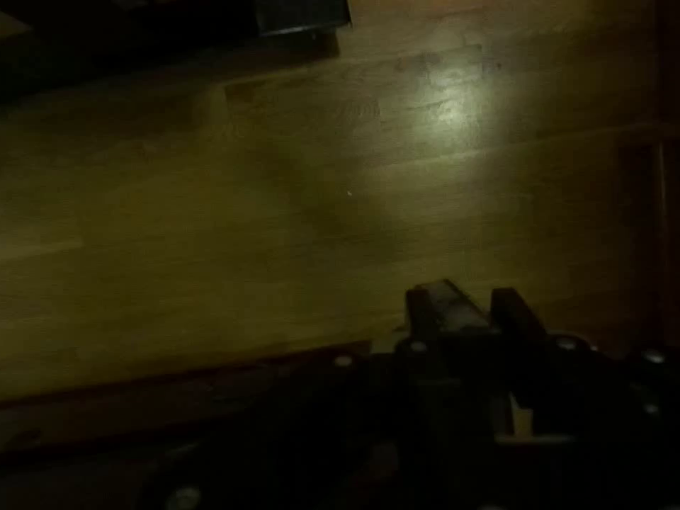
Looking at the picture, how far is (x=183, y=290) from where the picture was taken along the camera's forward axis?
964mm

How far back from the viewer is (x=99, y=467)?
555 millimetres

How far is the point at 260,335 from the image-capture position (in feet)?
3.169

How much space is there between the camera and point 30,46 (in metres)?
0.778

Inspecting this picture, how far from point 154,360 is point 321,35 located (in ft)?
2.147

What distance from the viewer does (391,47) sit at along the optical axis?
0.889 metres

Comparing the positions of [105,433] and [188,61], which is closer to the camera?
[105,433]

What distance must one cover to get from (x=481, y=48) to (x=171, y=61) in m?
0.508

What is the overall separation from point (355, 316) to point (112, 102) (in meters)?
0.566

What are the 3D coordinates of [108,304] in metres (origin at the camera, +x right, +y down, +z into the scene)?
(-0.418, 0.090, 0.973)

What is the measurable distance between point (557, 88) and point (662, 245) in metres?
0.318

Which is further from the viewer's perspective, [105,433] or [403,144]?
[403,144]

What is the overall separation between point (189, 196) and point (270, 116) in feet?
0.664

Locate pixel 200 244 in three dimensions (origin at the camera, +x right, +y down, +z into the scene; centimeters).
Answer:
(-24.9, -1.8, 95.2)

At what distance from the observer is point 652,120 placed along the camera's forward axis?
878mm

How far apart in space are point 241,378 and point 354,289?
0.294 m

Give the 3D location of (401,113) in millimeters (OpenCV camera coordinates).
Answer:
(109, -247, 903)

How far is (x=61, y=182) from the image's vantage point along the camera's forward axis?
949mm

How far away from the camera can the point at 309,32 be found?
29.81 inches

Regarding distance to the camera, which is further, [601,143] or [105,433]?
[601,143]

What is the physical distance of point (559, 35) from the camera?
0.871m
